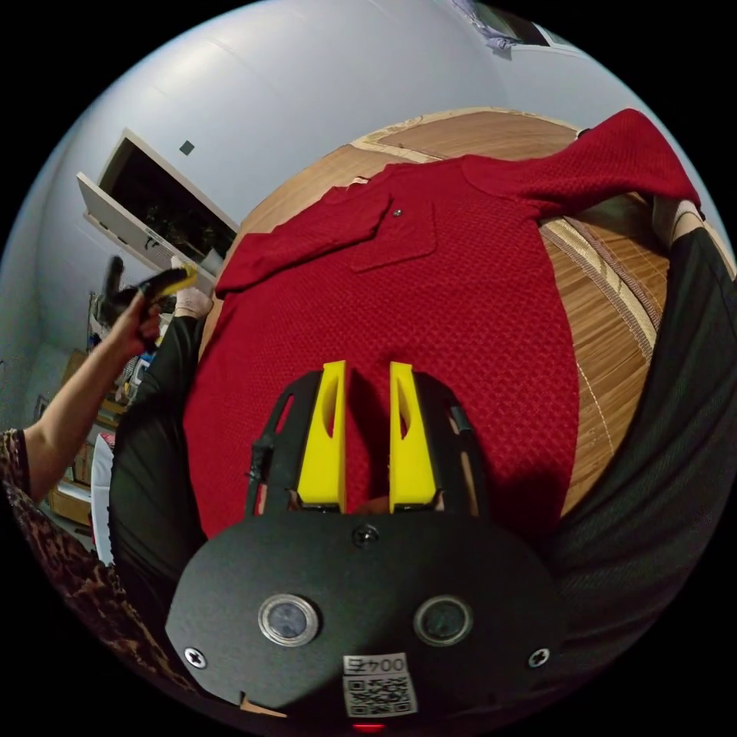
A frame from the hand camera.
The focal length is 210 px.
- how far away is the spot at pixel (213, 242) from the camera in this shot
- Approx. 95 in
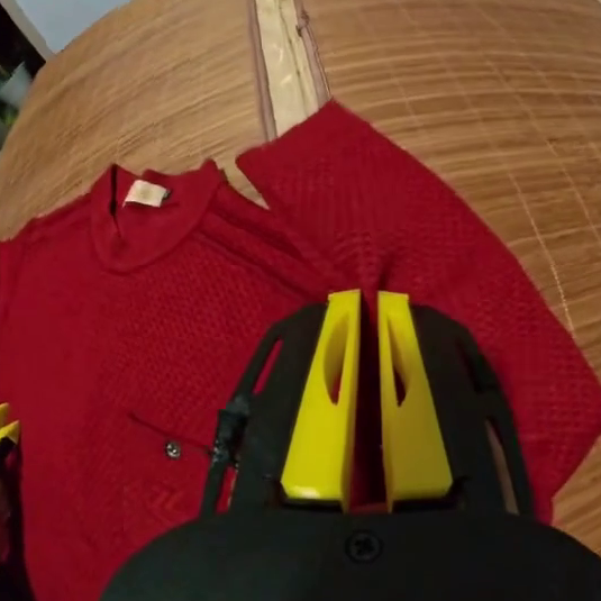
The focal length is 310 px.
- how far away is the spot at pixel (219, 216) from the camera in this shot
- Approx. 11 in
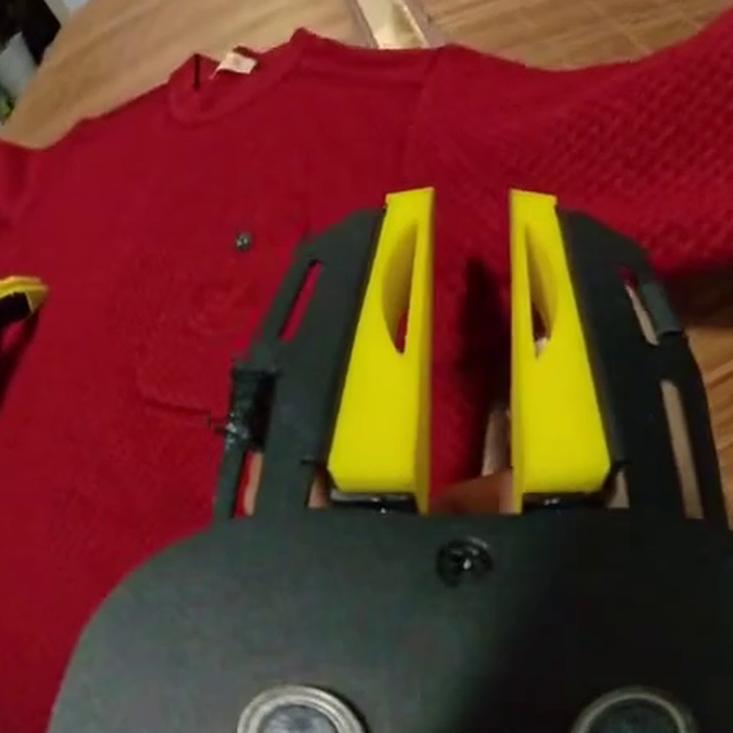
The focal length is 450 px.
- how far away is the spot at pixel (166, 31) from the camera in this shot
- Approx. 23 in
